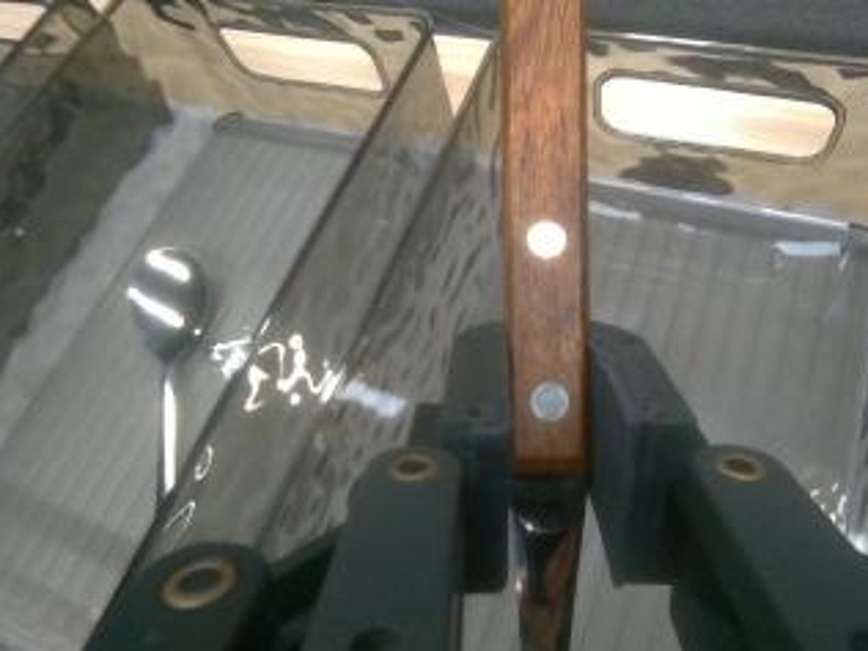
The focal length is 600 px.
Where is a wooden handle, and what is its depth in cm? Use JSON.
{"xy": [542, 34], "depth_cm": 9.3}
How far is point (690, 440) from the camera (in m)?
0.07
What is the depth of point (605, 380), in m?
0.08
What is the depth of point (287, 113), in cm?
31.0
